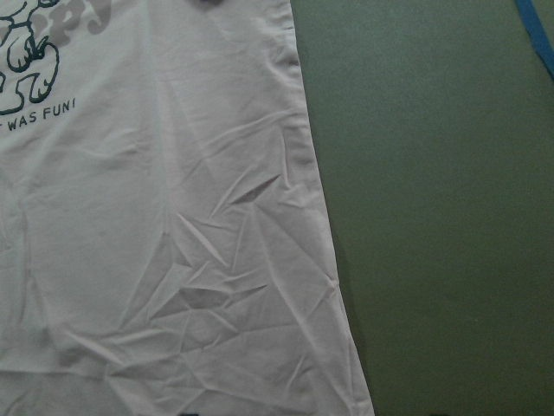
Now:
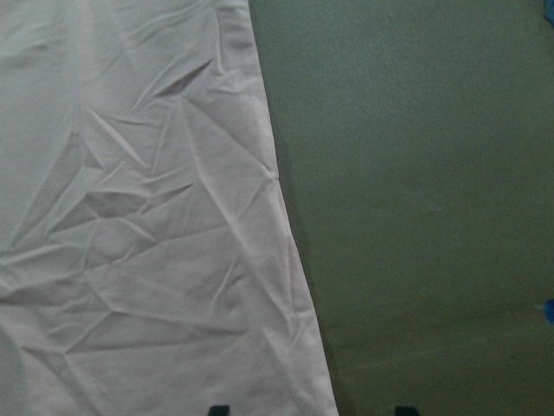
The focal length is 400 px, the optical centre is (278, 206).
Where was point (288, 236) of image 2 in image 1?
[348, 337]
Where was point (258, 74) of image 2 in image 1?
[319, 188]
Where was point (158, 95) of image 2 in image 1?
[234, 203]
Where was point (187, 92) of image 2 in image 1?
[259, 201]
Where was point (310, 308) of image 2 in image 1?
[367, 399]
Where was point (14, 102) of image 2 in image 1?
[112, 201]
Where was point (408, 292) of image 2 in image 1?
[447, 390]
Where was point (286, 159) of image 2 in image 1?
[345, 267]
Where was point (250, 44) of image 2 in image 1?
[312, 160]
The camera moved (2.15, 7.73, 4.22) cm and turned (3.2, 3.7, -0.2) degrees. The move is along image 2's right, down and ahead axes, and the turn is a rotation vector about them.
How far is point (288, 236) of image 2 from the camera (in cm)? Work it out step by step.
Match in image 1: (348, 337)
Lens distortion: small
With the camera's turn undone = (348, 337) rotated by (-3.2, -3.7, 0.2) degrees = (322, 361)
Shift in y = 361 − 236 = 125 px
Pixels from centre = 361 − 206 = 155 px
Depth = (focal length × move down − pixels from centre × move ahead) / shift = (400 × 7.73 − 155 × 4.22) / 125 = (3092 − 654.1) / 125 = 2437.9 / 125 = 19.5 cm
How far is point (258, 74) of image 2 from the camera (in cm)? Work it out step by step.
Match in image 1: (319, 188)
Lens distortion: small
With the camera's turn undone = (319, 188) rotated by (-3.2, -3.7, 0.2) degrees = (293, 210)
Shift in y = 210 − 74 = 136 px
Pixels from centre = 210 − 206 = 4 px
Depth = (focal length × move down − pixels from centre × move ahead) / shift = (400 × 7.73 − 4 × 4.22) / 136 = (3092 − 16.88) / 136 = 3075.12 / 136 = 22.6 cm
